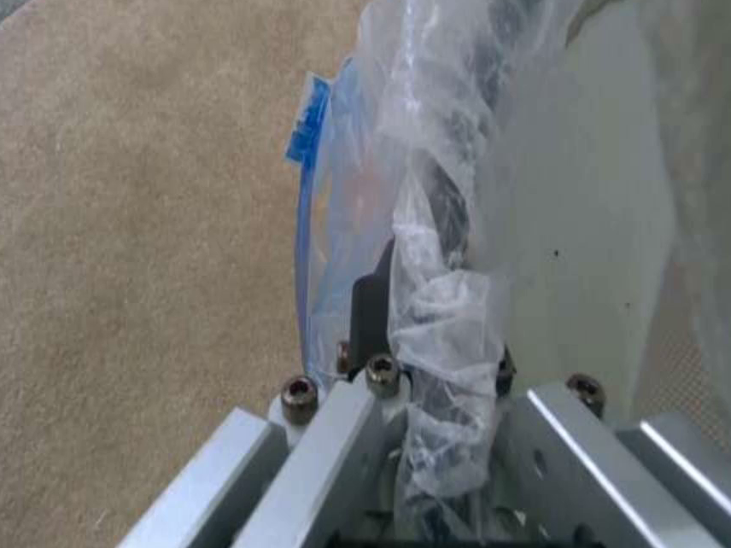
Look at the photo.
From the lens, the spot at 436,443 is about 9.2 centimetres away.
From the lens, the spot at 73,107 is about 47.8 centimetres away.
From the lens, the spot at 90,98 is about 48.7 centimetres away.
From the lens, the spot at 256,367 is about 42.6 centimetres away.
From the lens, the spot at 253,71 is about 56.5 centimetres away.
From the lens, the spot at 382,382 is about 9.5 centimetres away.
